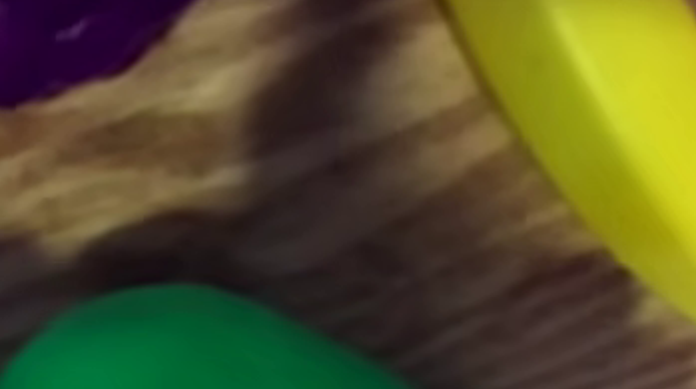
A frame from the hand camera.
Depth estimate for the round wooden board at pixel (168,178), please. Approximately 13.0cm
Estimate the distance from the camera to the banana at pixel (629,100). Approximately 9.6cm
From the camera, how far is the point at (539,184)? Approximately 13.3cm
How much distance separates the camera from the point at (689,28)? Approximately 9.7cm
